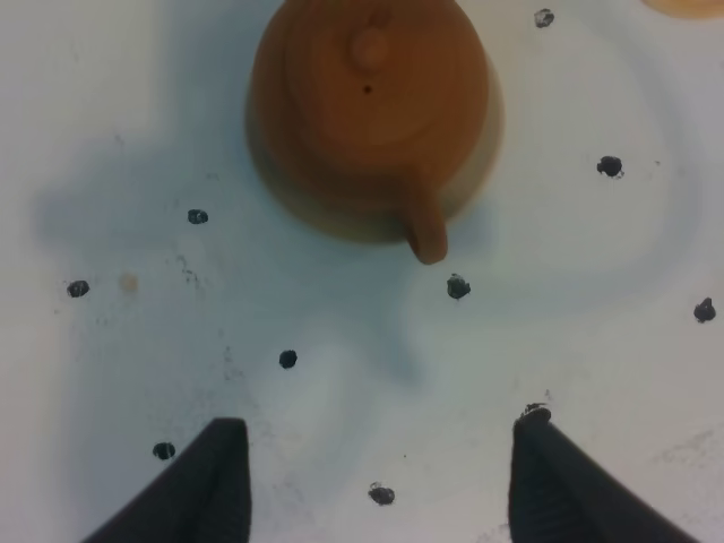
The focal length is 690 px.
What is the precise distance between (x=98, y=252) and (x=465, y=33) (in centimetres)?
17.8

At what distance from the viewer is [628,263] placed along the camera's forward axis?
28.7 centimetres

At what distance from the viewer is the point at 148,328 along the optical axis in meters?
0.296

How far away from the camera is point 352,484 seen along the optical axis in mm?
282

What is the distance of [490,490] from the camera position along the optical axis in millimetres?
279

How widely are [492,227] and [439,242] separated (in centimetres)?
5.5

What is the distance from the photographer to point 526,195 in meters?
0.293

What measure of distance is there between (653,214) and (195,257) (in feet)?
0.637

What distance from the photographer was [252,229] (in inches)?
11.72

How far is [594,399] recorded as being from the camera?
281mm

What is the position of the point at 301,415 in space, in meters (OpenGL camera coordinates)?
(-0.024, -0.062, -0.288)

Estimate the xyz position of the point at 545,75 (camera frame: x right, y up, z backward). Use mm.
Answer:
(80, 82, -298)

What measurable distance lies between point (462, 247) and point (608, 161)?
7.1 cm

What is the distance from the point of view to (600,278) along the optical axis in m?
0.287

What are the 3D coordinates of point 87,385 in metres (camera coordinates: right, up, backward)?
(-0.115, -0.050, -0.294)

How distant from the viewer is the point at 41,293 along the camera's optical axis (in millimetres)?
300

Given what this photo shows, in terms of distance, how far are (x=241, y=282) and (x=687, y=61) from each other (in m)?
0.212
